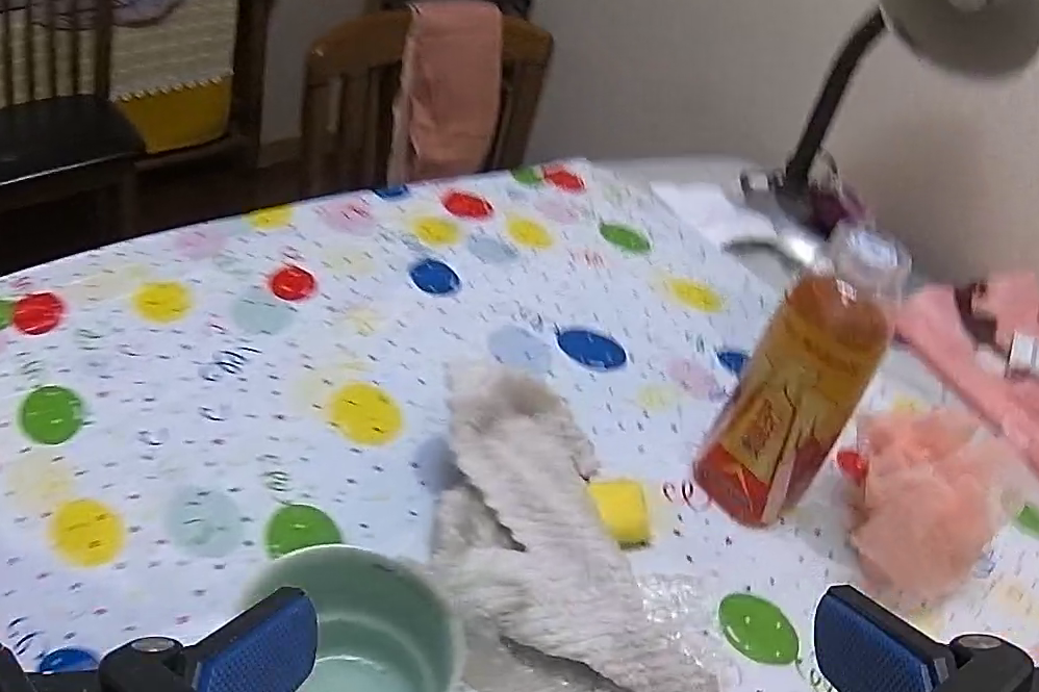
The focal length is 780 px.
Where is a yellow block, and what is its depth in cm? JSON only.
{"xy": [622, 510], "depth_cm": 41.7}
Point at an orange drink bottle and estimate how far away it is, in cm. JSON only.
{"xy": [804, 392], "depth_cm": 39.9}
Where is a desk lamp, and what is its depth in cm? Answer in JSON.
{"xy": [940, 28], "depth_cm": 51.7}
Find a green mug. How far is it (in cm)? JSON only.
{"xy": [355, 672], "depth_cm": 30.8}
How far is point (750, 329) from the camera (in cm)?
62.8
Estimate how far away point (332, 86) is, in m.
0.976
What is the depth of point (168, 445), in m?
0.392
